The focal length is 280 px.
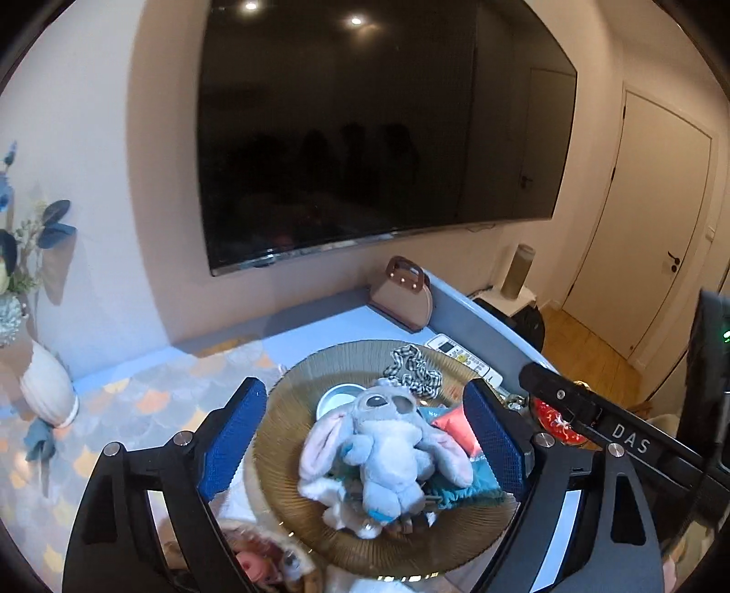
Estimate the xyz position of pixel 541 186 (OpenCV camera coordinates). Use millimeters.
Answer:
(487, -318, 595)

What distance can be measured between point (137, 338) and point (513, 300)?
3.557 ft

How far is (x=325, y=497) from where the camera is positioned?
8.12 inches

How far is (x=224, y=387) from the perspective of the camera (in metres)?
0.325

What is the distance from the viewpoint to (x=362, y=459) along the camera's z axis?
196 mm

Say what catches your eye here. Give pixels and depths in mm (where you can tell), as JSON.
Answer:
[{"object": "table", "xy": [320, 319], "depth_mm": 470}, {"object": "ribbed amber glass plate", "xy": [292, 475]}, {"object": "plush toy", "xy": [386, 449], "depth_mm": 199}, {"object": "amber ribbed tray", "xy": [292, 438], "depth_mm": 265}]

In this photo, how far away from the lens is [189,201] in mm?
287

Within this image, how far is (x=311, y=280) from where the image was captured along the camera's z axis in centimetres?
48.1

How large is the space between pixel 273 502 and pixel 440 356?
255 mm

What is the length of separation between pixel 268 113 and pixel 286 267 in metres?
0.260

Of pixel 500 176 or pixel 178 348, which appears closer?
pixel 178 348

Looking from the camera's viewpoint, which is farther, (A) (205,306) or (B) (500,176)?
(B) (500,176)

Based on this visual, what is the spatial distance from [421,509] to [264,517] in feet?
0.496

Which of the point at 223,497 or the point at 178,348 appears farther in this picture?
the point at 178,348

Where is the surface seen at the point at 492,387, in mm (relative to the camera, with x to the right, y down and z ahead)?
(190, 120, 362)

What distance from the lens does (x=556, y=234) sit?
47.68 inches

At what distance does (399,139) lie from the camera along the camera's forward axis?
30.1 centimetres

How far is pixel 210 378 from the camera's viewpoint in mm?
334
